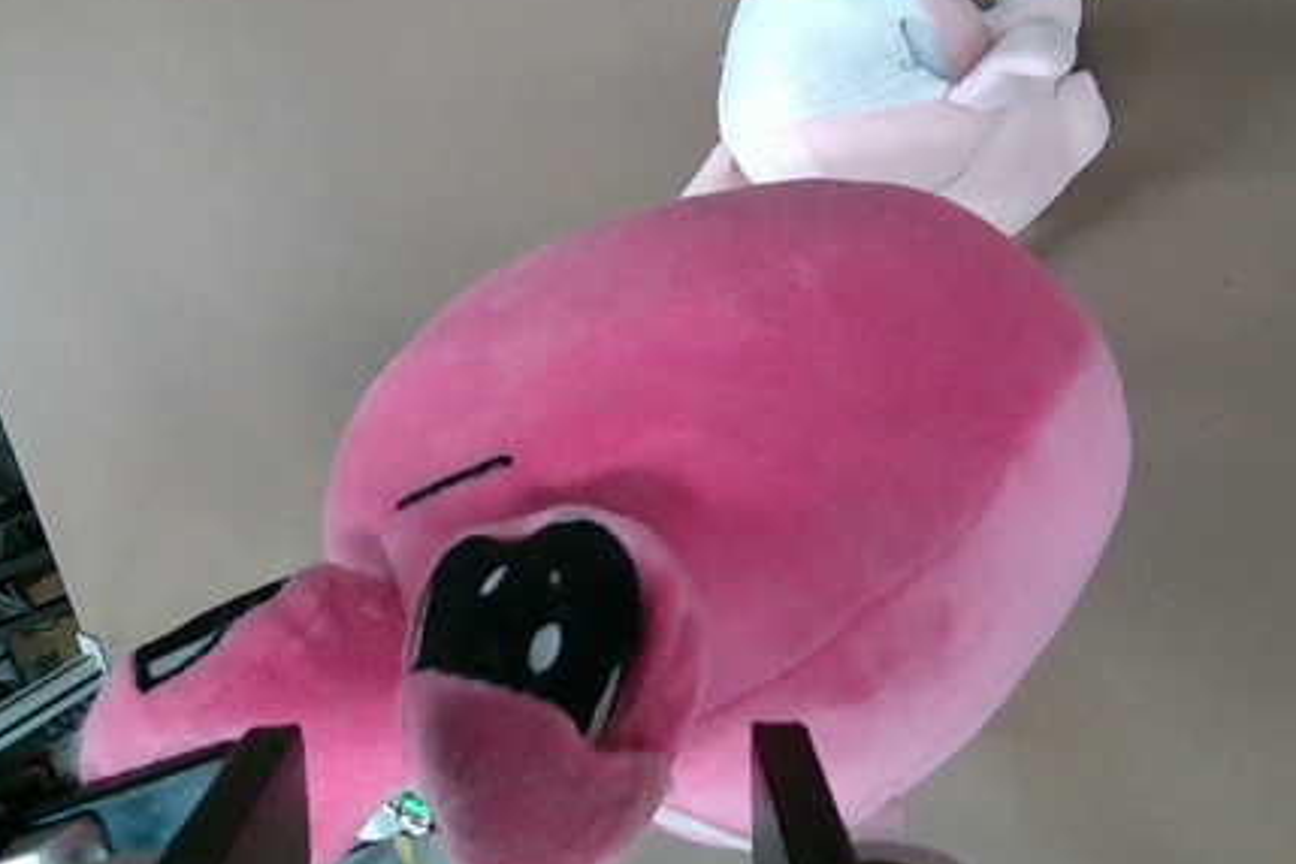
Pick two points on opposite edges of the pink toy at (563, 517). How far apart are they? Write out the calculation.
True size ≈ 12.9 cm
Edge pixels: (390, 363), (884, 803)
Size in the image = √((884 − 390)² + (803 − 363)²) = 662 px
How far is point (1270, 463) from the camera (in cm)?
52.3
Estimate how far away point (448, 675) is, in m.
0.170
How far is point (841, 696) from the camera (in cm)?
19.1
